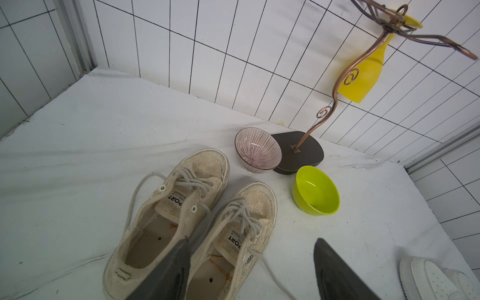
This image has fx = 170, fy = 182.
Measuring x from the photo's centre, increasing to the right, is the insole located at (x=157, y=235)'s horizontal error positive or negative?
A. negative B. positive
A

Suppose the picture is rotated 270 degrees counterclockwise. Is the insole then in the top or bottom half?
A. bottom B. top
B

